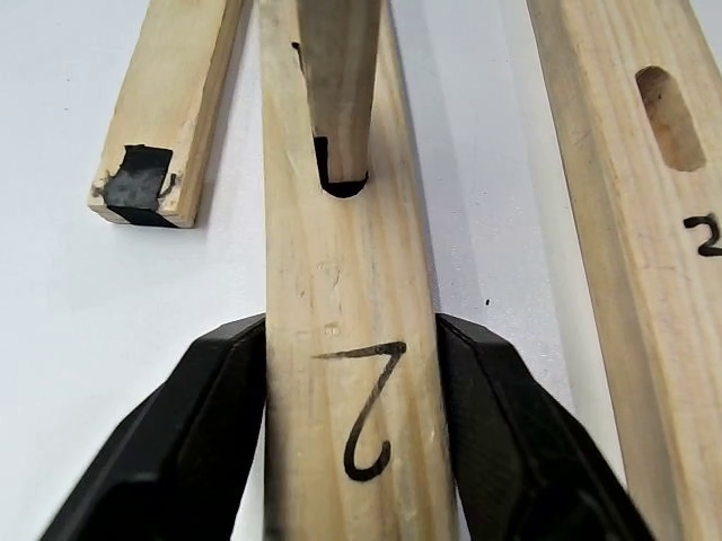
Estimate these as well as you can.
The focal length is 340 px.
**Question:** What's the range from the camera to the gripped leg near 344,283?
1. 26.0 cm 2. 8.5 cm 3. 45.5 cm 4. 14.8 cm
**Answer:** 2

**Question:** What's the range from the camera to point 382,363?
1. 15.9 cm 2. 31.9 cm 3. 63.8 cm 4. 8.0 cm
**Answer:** 4

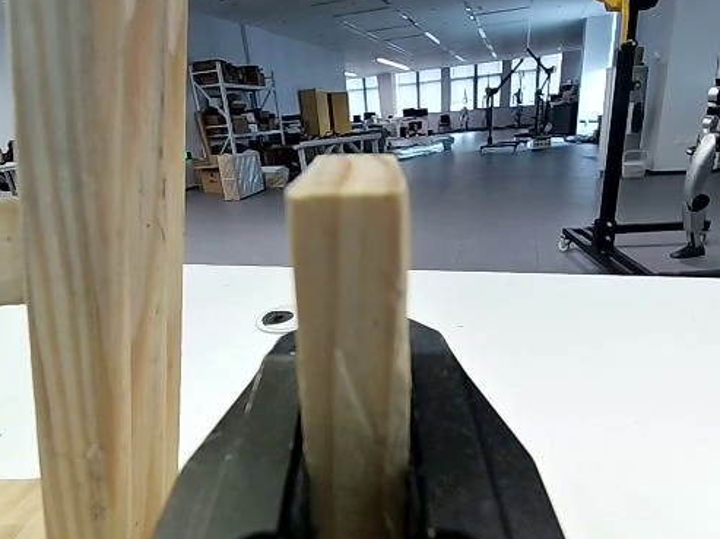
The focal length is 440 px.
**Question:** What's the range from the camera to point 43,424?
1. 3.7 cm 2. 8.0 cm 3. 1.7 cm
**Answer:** 2

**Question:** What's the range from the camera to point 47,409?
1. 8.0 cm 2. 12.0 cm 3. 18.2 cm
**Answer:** 1

